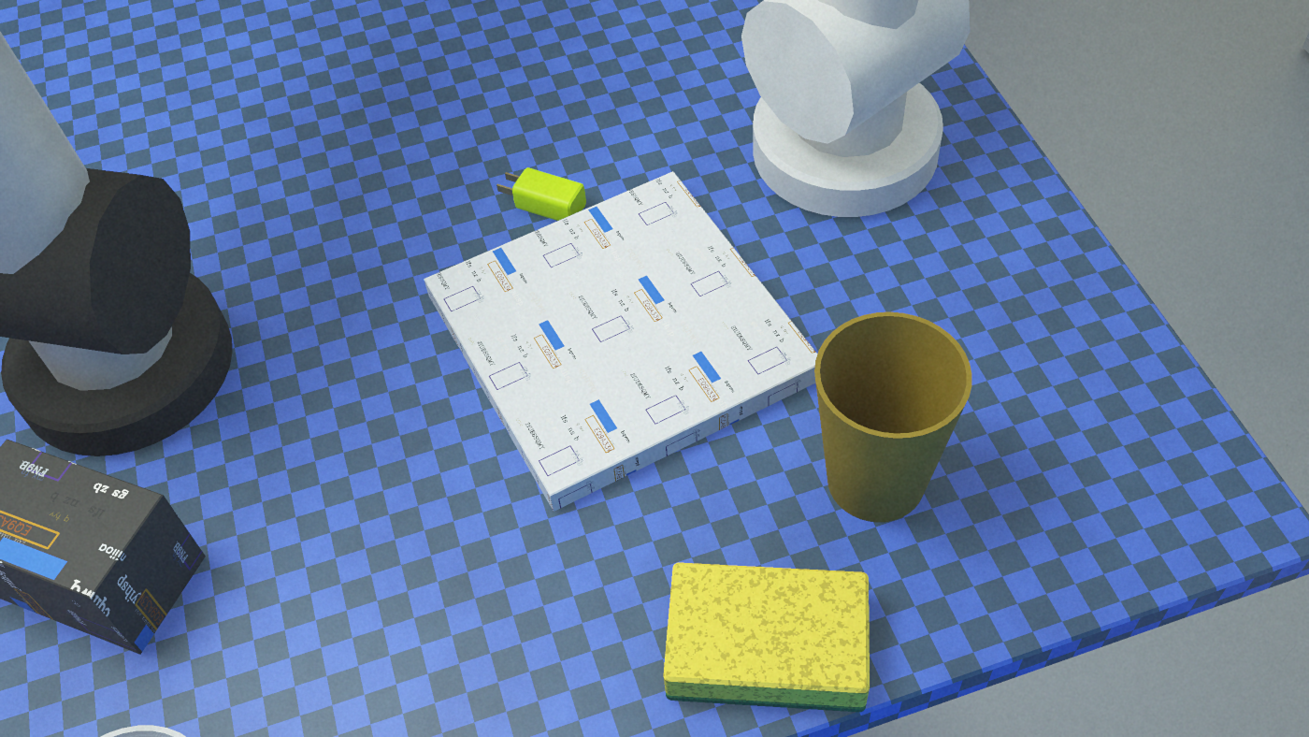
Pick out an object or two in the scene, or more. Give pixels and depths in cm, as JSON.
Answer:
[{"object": "box", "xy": [619, 337], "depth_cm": 86.0}]

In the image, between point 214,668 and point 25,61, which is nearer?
point 214,668

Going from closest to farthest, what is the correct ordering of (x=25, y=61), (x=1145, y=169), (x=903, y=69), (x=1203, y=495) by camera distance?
(x=1203, y=495)
(x=903, y=69)
(x=25, y=61)
(x=1145, y=169)

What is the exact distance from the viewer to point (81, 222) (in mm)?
737

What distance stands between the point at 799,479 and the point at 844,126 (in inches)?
9.17

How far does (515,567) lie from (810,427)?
0.20 m

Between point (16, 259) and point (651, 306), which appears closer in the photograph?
point (16, 259)

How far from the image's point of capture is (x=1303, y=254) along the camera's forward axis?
1.91m

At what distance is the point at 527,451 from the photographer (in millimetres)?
812

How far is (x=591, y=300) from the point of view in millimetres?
880

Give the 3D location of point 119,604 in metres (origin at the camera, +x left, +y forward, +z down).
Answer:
(0.298, 0.733, 0.131)

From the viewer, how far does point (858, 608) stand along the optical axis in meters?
0.73

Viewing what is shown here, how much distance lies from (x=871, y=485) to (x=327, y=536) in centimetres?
33.1

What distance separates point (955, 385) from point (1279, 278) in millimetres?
1372

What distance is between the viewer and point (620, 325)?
86.6 cm

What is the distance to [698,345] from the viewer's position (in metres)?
0.85

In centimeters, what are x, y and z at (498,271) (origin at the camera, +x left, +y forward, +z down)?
(10.6, 89.9, -6.6)

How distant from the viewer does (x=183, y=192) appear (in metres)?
0.99
